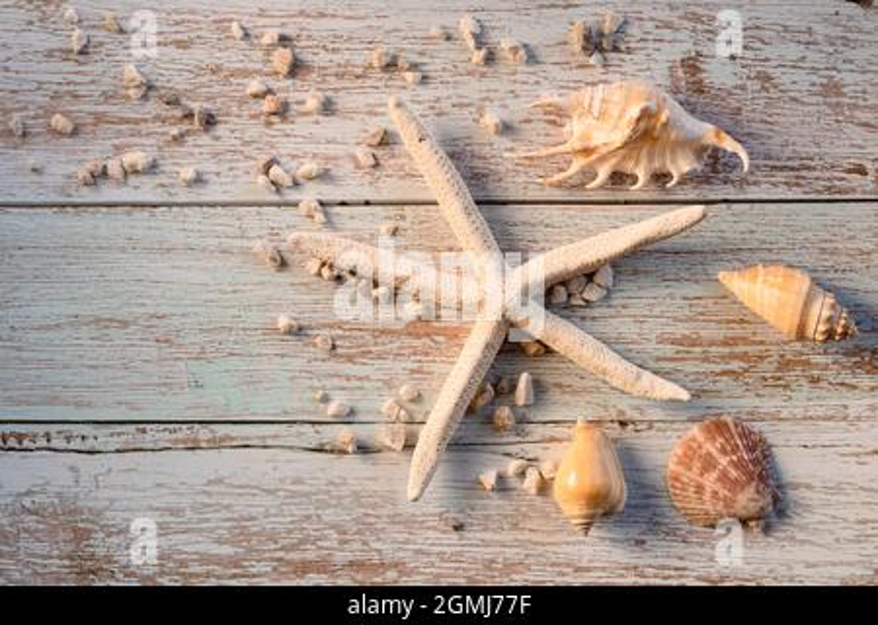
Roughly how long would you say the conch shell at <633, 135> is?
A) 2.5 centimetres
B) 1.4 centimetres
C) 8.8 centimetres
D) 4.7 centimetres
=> C) 8.8 centimetres
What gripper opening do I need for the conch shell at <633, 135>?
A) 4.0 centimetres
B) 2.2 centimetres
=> A) 4.0 centimetres
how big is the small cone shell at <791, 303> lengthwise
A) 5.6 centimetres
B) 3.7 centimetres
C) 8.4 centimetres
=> A) 5.6 centimetres
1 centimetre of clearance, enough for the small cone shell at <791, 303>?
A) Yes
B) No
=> B) No
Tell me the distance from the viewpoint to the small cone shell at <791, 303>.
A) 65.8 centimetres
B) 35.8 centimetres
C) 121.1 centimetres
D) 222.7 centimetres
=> A) 65.8 centimetres
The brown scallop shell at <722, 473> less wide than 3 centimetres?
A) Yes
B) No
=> B) No
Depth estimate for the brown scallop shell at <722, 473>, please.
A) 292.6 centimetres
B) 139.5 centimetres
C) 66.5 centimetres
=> C) 66.5 centimetres
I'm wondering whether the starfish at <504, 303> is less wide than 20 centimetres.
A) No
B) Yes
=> B) Yes
